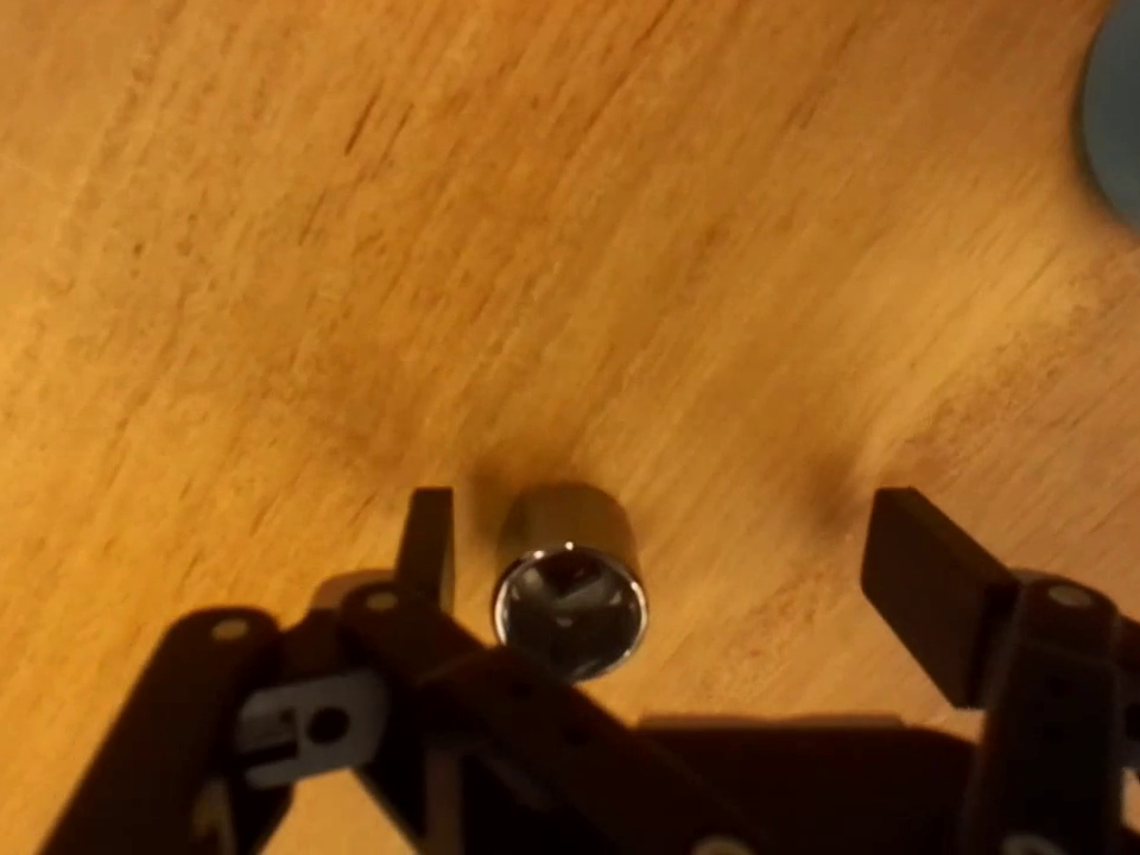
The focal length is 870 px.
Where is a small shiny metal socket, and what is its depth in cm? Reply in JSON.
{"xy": [572, 603], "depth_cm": 15.5}
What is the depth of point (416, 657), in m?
0.104
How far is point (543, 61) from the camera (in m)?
0.147
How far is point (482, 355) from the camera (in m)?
0.164
